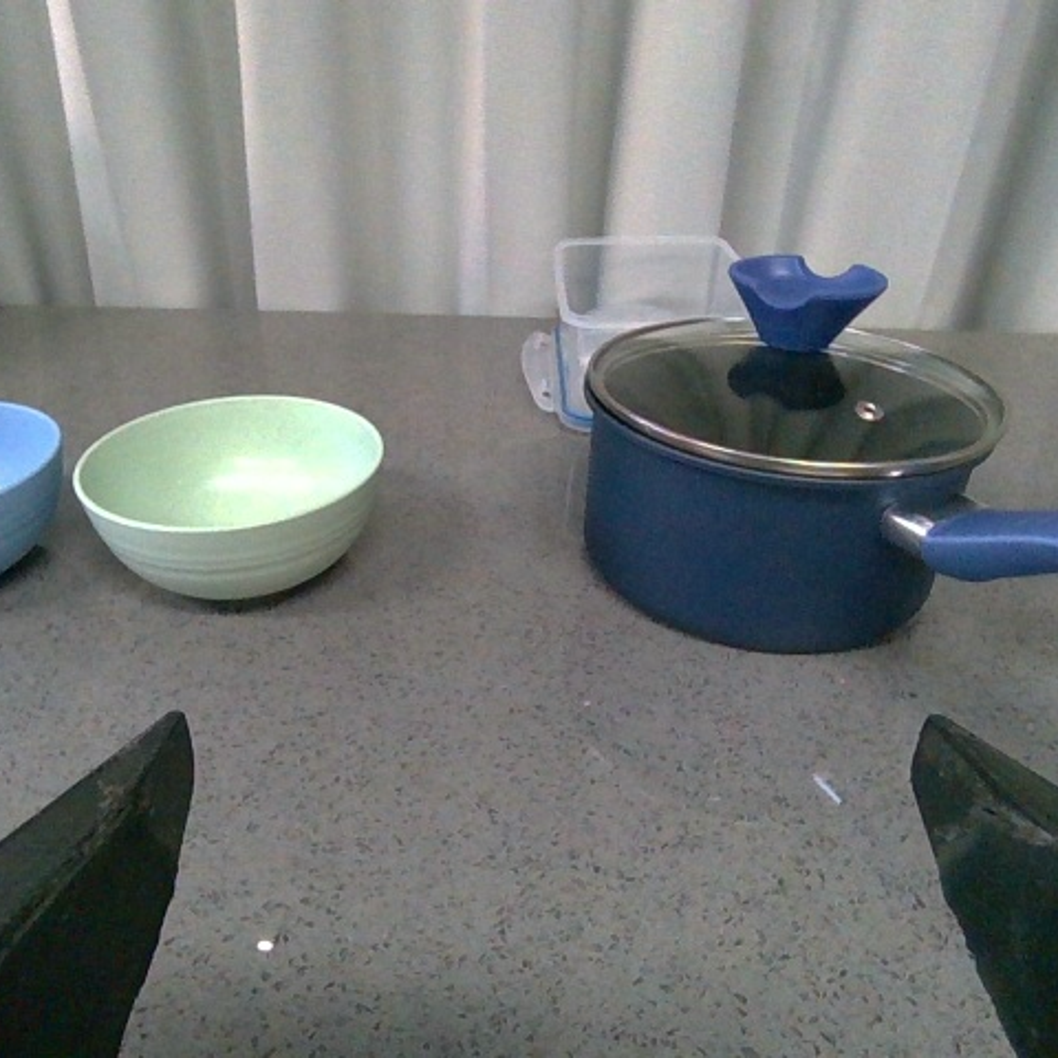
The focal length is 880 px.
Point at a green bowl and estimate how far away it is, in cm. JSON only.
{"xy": [230, 497], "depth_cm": 44.7}
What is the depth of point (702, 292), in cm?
72.3
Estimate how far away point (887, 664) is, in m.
0.35
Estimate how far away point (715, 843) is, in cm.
27.7
